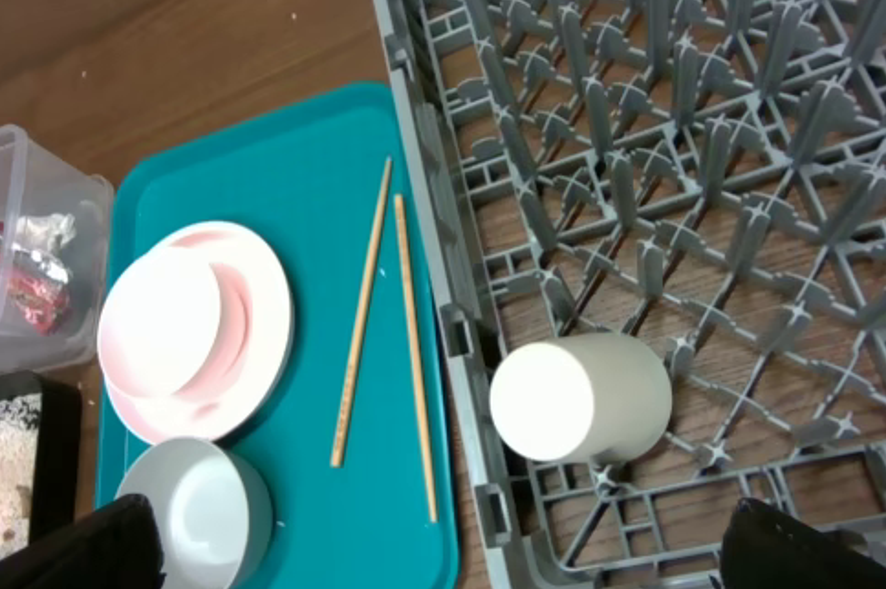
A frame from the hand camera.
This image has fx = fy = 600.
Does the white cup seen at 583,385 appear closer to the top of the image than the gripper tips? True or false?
True

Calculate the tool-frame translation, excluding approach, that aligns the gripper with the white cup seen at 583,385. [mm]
65 mm right, 71 mm down

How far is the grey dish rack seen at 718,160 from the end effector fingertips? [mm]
approx 308 mm

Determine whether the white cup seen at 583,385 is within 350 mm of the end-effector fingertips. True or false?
True

